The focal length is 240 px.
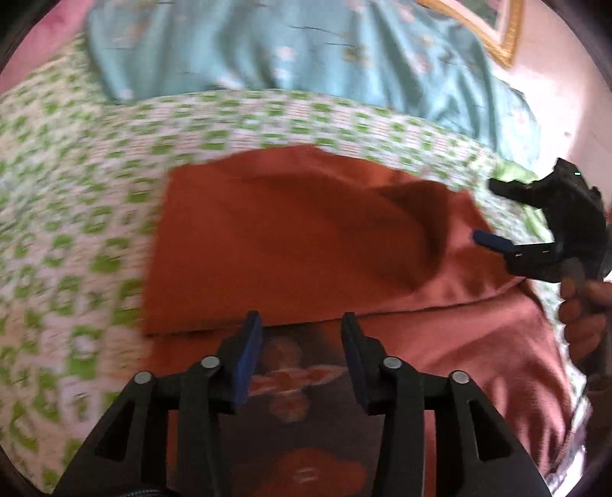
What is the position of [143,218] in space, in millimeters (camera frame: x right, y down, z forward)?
(-170, -43, 212)

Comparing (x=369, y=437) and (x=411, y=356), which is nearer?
(x=369, y=437)

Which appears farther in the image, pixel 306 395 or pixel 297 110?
pixel 297 110

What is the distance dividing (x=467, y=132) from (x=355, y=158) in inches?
17.23

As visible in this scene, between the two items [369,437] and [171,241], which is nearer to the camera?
[369,437]

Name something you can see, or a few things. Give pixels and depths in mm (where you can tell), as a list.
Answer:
- green sheet [77, 214]
- red shirt [291, 237]: 206 mm

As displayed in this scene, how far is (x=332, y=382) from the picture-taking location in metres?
0.144

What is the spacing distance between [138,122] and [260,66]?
0.246 metres

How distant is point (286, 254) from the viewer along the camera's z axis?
7.70 inches

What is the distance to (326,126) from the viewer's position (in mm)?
368

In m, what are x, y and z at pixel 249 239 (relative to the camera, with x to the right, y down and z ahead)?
(-0.044, -0.016, 0.199)

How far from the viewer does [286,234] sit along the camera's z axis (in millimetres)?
207

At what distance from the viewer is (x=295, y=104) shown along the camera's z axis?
360 millimetres

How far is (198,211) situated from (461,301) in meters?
0.282

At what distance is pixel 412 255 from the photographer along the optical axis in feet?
0.691

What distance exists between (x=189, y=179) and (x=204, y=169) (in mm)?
26

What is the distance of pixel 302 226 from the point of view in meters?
0.214

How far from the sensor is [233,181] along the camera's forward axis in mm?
246
